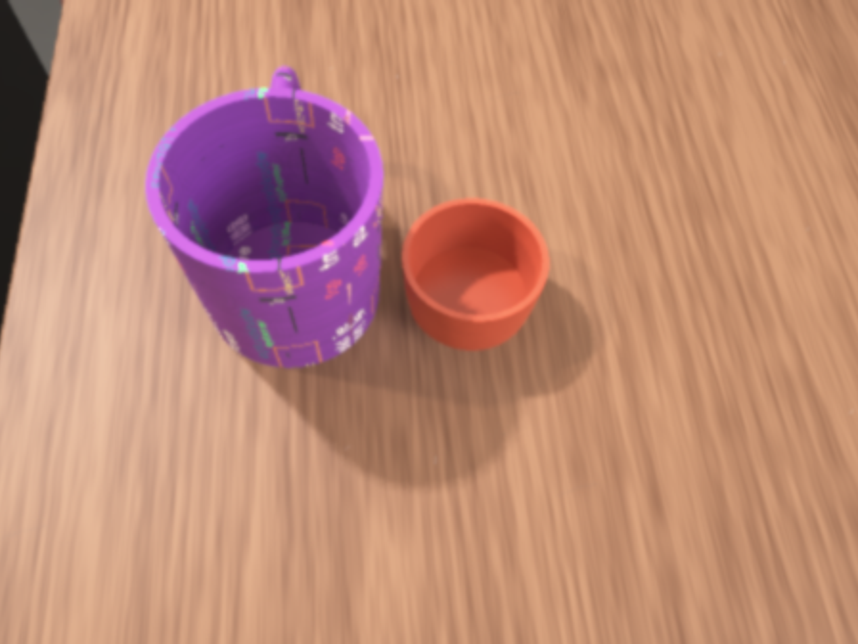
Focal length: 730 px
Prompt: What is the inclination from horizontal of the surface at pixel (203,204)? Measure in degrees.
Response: Approx. 88°

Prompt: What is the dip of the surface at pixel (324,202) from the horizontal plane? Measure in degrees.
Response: Approx. 87°

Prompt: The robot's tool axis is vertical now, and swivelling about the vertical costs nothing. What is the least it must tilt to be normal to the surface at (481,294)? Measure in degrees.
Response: Approx. 0°

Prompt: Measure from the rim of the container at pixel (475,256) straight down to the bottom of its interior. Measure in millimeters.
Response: Approx. 32 millimeters

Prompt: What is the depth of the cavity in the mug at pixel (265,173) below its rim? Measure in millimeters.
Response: Approx. 81 millimeters

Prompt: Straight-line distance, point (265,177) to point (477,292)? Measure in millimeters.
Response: Approx. 117 millimeters

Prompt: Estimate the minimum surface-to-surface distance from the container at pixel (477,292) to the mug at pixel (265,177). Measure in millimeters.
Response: Approx. 10 millimeters

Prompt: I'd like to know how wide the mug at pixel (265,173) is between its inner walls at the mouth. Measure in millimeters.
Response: Approx. 83 millimeters

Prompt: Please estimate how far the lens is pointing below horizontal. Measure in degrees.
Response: Approx. 60°

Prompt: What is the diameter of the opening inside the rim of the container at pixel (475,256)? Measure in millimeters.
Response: Approx. 62 millimeters

